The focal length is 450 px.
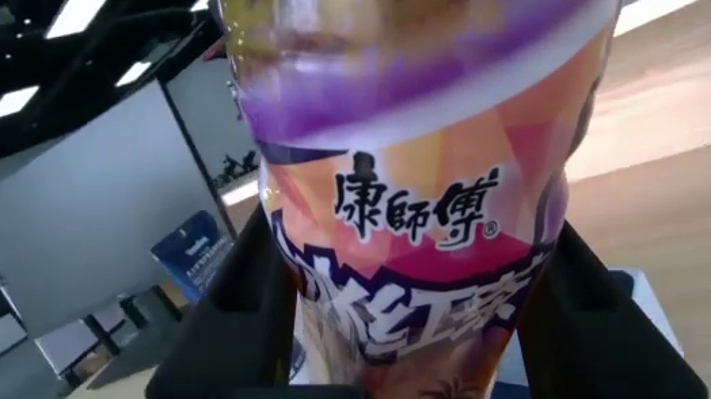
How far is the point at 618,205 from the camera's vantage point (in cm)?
45.2

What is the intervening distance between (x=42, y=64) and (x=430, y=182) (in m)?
4.730

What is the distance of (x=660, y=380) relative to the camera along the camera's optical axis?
0.222ft

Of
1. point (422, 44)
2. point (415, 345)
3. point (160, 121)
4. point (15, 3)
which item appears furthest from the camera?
point (15, 3)

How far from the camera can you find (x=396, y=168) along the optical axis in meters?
0.066

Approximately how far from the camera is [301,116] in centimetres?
6.6

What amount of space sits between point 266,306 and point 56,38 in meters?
4.504

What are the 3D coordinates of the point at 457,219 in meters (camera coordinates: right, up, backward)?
(0.016, -0.003, -0.071)

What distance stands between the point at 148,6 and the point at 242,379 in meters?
4.661

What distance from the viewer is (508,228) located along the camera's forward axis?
74 mm

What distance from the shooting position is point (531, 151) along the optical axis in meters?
0.067

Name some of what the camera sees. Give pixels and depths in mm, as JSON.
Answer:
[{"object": "bottle", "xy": [425, 166], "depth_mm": 66}]

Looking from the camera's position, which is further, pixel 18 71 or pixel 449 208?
pixel 18 71

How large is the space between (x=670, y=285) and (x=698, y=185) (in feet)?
0.521

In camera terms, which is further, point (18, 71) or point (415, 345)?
point (18, 71)

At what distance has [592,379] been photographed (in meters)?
0.069

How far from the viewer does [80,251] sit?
81.1 centimetres

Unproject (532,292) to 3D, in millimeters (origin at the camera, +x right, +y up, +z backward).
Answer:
(38, -20, -95)
